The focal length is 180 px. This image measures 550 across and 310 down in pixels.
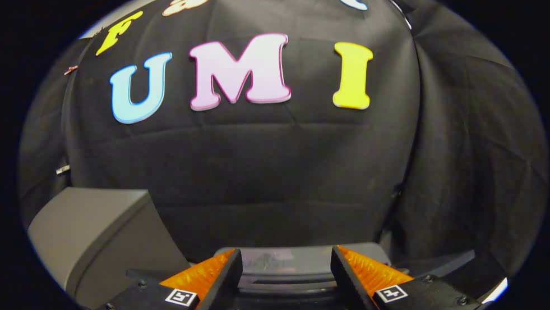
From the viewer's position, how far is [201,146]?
0.616 meters

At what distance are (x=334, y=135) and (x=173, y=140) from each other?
0.581 metres

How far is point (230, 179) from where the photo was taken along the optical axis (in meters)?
0.644

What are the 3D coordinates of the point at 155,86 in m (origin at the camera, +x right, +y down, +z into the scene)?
(-0.461, -0.323, 0.548)

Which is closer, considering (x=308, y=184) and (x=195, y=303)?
(x=195, y=303)

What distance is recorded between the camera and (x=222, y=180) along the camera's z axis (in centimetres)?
64.4

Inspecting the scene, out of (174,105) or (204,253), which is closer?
(174,105)

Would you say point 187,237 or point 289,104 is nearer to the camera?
point 289,104

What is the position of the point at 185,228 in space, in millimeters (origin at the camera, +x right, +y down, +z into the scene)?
(-404, 355, 685)

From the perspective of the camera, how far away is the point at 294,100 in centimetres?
59.6

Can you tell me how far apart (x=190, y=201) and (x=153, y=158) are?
0.251 metres

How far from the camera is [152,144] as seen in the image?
0.600 m

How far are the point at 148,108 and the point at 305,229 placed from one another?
0.862 meters

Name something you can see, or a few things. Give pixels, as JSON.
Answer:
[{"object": "grey panel", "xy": [287, 261]}]

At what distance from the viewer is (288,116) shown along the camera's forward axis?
0.607 m

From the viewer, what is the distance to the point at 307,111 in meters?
0.605

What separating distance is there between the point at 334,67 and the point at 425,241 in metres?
0.866

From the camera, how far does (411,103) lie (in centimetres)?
59.0
